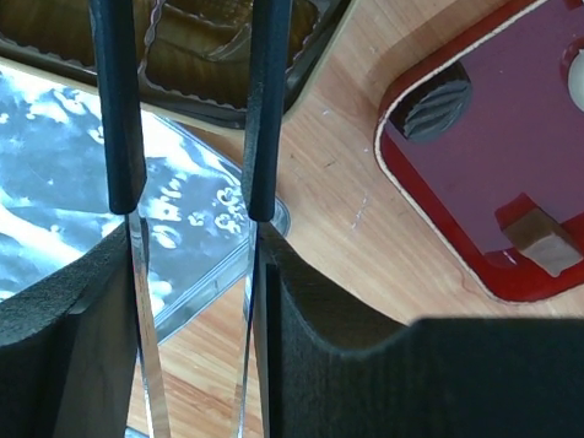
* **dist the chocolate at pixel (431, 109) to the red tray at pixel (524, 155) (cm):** 7.1
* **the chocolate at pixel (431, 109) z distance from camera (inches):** 8.2
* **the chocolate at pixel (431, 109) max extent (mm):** 32
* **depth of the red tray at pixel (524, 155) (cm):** 24.4
